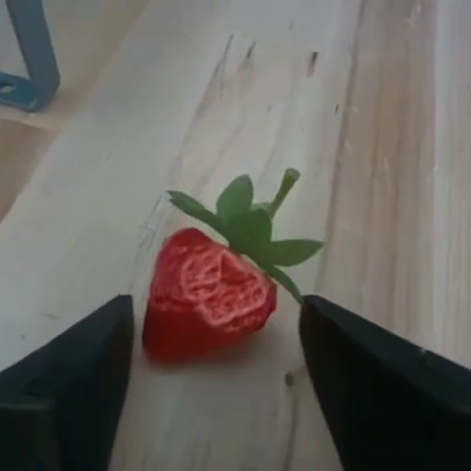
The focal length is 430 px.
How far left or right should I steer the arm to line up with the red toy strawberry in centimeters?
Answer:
0.4 cm left.
